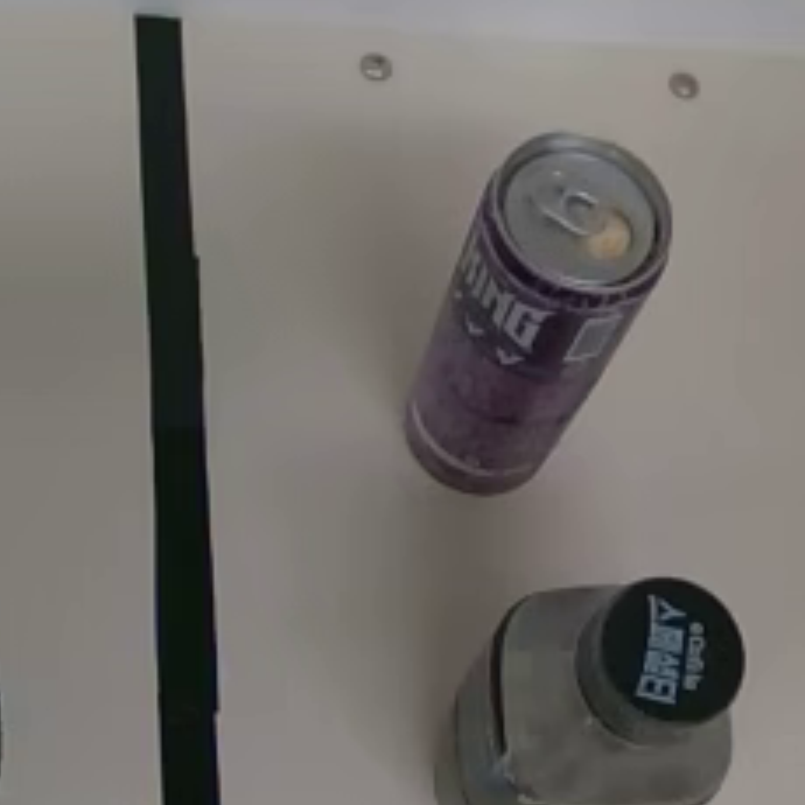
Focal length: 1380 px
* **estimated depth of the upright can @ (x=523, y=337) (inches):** 16.3
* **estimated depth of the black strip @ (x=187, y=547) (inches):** 19.2
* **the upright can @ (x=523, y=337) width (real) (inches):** 2.2
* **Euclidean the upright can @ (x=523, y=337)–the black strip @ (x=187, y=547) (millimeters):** 155
